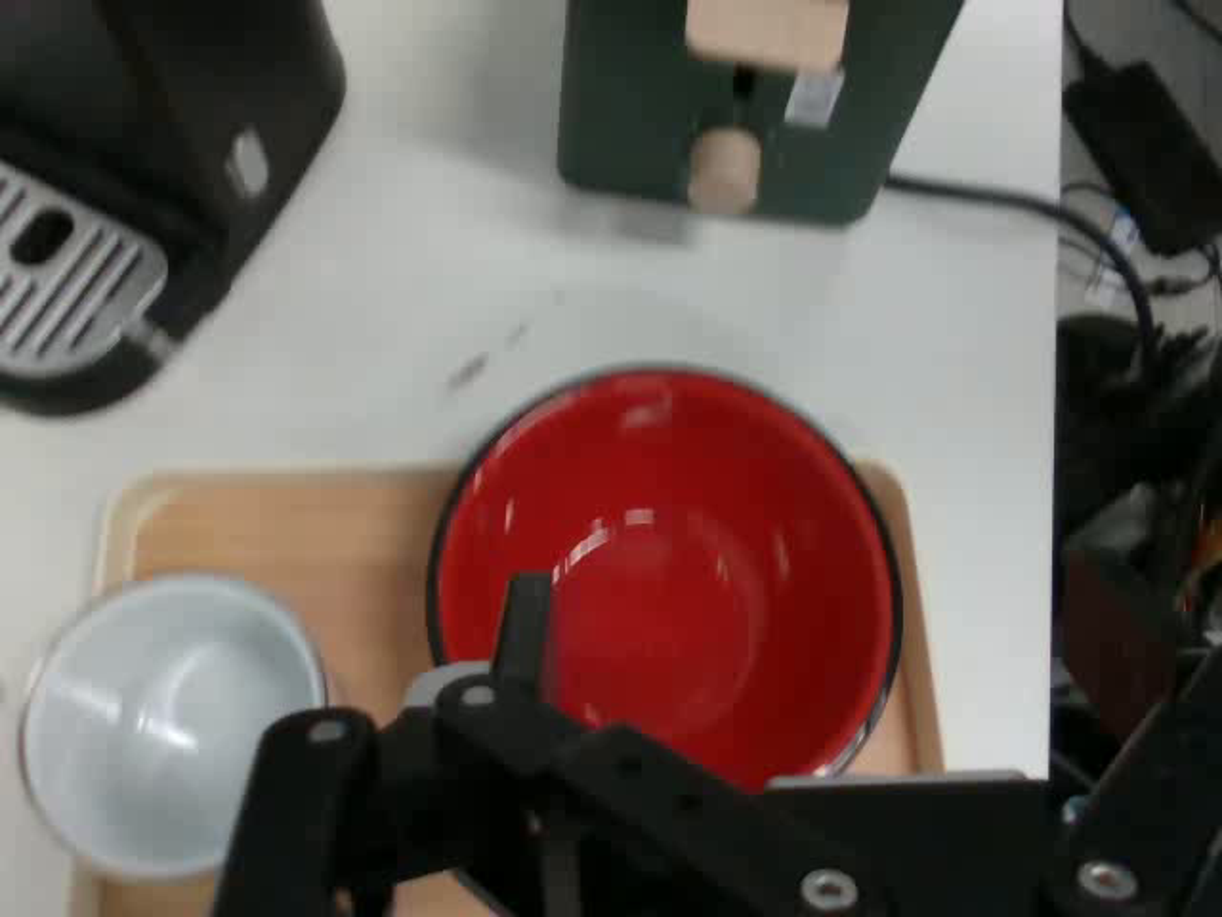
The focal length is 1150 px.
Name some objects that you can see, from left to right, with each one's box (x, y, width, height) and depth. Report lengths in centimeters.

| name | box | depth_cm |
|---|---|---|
| black coffee machine | [0, 0, 344, 415] | 41.1 |
| white cup | [19, 575, 308, 306] | 39.4 |
| wooden tray | [73, 464, 870, 453] | 44.0 |
| red bowl | [428, 371, 473, 418] | 43.3 |
| black power adapter | [1064, 23, 158, 233] | 115.2 |

